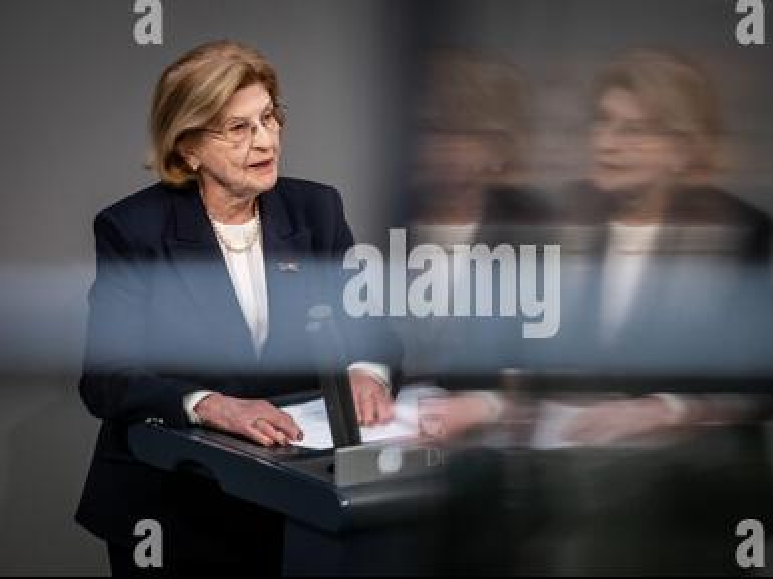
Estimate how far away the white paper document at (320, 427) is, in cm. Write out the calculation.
Edge pixels: (283, 411), (417, 401)
Actual span parallel to the image plane ~ 24.0 cm
Span in the image = sqrt((417 - 283)**2 + (411 - 401)**2) = 134 px
Focal length ~ 3110 px
Distance from the camera = focal length * actual span / span in the image = 3110 * 24.0 / 134 = 557.0 cm
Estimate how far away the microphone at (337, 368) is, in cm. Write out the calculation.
Edge pixels: (318, 304), (348, 447)
Actual span parallel to the image plane ~ 24.6 cm
Span in the image = sqrt((348 - 318)**2 + (447 - 304)**2) = 146 px
Distance from the camera = focal length * actual span / span in the image = 3110 * 24.6 / 146 = 524.0 cm
